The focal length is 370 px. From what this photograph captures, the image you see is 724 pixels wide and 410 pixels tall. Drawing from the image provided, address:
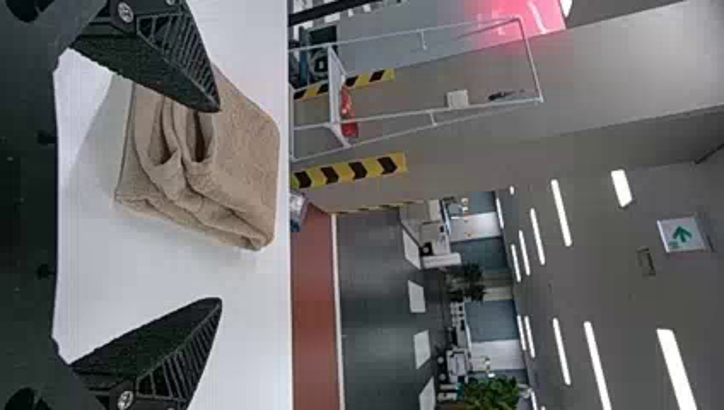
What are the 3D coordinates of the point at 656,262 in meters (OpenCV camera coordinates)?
(2.573, 0.523, 3.269)

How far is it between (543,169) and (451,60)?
956 mm

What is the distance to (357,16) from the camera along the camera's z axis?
2712 millimetres

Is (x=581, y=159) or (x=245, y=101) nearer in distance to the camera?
(x=245, y=101)

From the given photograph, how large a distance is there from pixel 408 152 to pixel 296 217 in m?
0.789

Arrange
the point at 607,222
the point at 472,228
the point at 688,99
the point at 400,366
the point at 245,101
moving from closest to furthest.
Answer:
the point at 245,101 → the point at 688,99 → the point at 607,222 → the point at 400,366 → the point at 472,228

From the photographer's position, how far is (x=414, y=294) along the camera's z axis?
274.05 inches

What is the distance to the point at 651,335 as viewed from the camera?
3577mm

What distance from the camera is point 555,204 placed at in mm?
6461

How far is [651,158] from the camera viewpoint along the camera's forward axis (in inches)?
94.92

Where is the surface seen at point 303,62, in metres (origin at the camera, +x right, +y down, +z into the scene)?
(-0.467, -1.022, 2.680)

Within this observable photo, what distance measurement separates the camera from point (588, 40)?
213.9 cm

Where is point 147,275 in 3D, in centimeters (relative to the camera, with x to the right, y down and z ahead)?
(-19.4, 6.4, 32.4)

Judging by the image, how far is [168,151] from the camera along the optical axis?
32.5cm

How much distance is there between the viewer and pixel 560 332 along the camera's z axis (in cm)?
715.5

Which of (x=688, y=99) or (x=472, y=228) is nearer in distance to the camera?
(x=688, y=99)

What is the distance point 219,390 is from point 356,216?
12.186ft

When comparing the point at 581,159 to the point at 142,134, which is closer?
the point at 142,134

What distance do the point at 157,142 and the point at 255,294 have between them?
9.46 inches

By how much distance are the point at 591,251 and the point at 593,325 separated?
121.6 cm

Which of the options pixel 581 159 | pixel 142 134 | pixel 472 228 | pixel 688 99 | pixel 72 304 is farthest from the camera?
pixel 472 228

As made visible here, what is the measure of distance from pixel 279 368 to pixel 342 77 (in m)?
2.081

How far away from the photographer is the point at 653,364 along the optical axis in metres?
3.636
